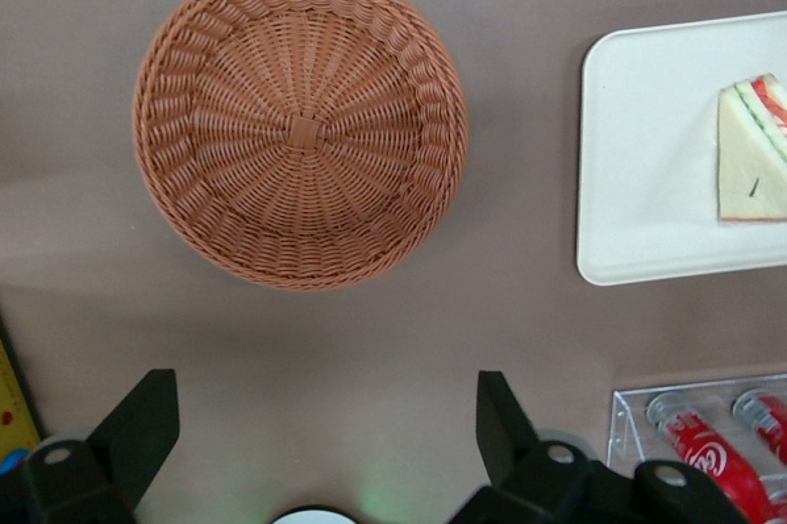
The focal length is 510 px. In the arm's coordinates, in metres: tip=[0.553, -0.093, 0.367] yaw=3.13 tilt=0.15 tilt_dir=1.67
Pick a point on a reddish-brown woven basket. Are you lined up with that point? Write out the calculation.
Reddish-brown woven basket: at (302, 121)
Spot straight below the gripper: (347, 155)
Gap right in the picture ≈ -0.042 m
Gap up in the picture ≈ 0.034 m
Picture right, in the arm's axes = (cos(yaw), sin(yaw)) = (cos(3.13), sin(3.13)) = (-1.000, 0.012)
Picture up, in the arm's axes = (-sin(yaw), cos(yaw)) = (-0.012, -1.000)
Move = gap right × picture right + gap up × picture up = -0.042 × (-1.000, 0.012) + 0.034 × (-0.012, -1.000) = (0.042, -0.035) m
Target = tip + move = (0.553, -0.093) + (0.042, -0.035) = (0.595, -0.128) m
Length of the move = √(0.042² + (-0.035)²) = 0.055 m
Lined up (within 0.02 m)? 0.055 ≥ 0.02, so no
